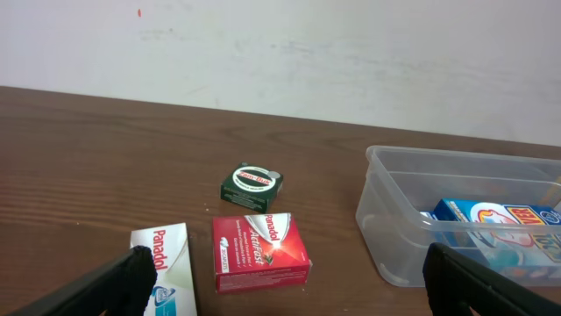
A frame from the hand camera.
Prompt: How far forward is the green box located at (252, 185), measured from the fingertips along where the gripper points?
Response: 23.8 centimetres

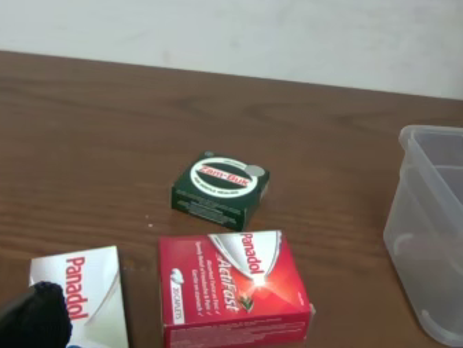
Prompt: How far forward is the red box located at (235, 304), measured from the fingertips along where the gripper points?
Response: 12.3 centimetres

